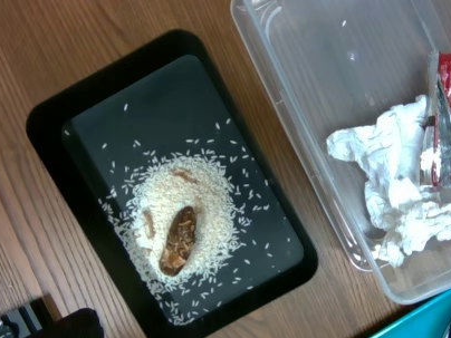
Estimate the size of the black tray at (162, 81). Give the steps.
True span ≈ 28.2 cm
Edges: (103, 69), (240, 316)
Span in pixels = √((240 - 103)² + (316 - 69)²) = 282 px
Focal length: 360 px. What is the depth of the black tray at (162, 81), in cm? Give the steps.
Depth = focal length · true span / span in pixels = 360 · 28.2 / 282 = 36.0 cm
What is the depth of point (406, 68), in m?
0.38
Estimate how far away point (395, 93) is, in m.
0.38
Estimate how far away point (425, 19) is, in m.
0.37
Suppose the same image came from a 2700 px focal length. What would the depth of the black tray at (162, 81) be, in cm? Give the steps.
Depth = focal length · true span / span in pixels = 2700 · 28.2 / 282 = 270.0 cm
